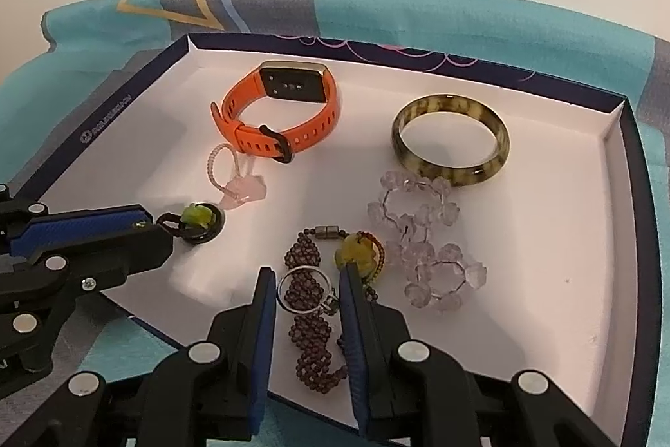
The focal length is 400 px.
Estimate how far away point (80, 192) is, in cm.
20.7
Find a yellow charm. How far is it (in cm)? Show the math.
Position in the image: (358, 248)
Edge pixels: (338, 248), (377, 262)
Size in the image = √((377 - 338)² + (262 - 248)²) = 41 px
Physical size ≈ 1.6 cm
Distance from the camera = focal length × physical size / size in the image = 400 × 1.6 / 41 = 15.6 cm
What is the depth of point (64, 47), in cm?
42.9
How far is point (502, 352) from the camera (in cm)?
12.2
